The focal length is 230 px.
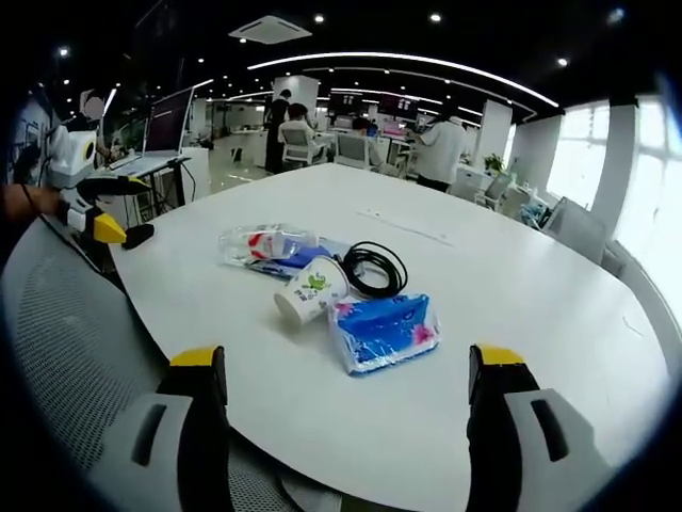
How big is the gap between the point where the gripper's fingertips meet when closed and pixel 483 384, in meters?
0.075

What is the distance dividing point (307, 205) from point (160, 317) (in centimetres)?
49.9

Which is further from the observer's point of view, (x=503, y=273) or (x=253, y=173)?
(x=253, y=173)

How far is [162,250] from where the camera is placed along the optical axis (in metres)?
0.362

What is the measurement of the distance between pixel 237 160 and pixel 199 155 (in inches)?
131.69

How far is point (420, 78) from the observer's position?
4436 millimetres

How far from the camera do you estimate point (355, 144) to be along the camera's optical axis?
7.403 ft

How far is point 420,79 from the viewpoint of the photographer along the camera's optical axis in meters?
4.463

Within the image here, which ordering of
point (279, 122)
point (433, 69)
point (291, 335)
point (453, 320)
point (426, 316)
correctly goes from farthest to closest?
point (433, 69), point (279, 122), point (453, 320), point (426, 316), point (291, 335)

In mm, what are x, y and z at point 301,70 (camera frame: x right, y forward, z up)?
(-1249, 4727, 5065)

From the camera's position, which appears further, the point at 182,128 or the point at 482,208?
the point at 482,208

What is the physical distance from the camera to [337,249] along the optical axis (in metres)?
0.433

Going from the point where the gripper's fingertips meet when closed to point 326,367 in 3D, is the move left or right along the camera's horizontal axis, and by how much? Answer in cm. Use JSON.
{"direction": "left", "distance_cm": 3.3}

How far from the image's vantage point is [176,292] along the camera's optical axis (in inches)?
11.04

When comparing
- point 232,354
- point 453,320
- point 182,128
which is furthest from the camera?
point 182,128

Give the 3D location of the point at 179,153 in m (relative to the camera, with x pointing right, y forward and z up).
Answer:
(-0.544, 0.536, 0.322)

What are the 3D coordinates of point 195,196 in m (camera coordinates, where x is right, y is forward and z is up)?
(-1.445, 1.775, 0.526)

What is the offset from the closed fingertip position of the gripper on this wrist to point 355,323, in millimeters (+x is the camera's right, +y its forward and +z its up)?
(0, 127, -29)

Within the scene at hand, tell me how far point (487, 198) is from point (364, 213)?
2.532 m

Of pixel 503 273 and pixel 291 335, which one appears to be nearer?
pixel 291 335

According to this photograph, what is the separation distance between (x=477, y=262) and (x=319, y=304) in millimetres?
423

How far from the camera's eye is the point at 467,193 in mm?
2795

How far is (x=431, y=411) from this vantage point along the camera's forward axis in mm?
190

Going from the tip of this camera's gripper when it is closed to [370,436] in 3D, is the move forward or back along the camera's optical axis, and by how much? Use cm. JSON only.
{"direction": "forward", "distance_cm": 3.6}

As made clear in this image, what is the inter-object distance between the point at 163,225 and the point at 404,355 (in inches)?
24.23

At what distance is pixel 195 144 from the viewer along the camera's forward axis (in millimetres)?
4519

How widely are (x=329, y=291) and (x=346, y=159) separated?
2.450 m
